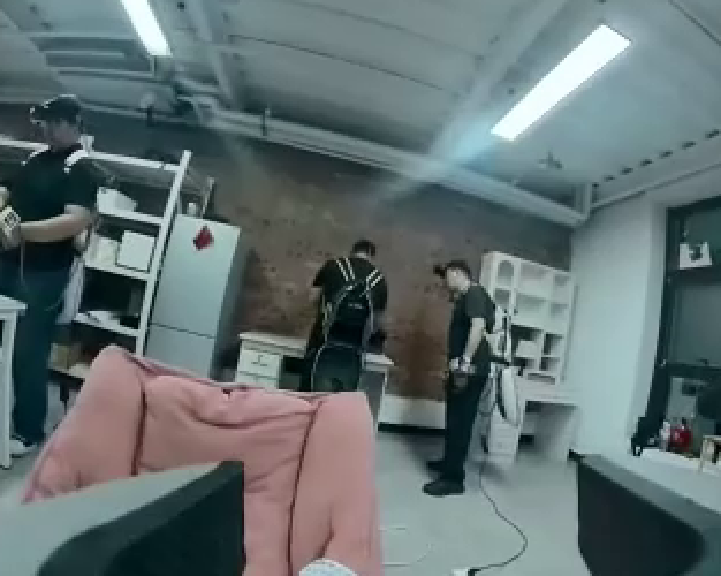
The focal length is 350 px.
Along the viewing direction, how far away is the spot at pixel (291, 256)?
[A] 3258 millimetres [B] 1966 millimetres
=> [A] 3258 millimetres
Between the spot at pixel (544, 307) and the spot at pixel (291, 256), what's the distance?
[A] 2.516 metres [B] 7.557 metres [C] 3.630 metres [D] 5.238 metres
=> [A] 2.516 metres
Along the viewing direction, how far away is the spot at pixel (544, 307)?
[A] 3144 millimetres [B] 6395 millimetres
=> [A] 3144 millimetres
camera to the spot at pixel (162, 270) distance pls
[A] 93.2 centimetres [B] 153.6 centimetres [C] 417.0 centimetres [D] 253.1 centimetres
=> [D] 253.1 centimetres
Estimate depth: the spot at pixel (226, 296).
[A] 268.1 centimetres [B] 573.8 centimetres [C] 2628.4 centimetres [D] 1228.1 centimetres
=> [A] 268.1 centimetres
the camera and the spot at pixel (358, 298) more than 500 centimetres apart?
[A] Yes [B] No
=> [B] No
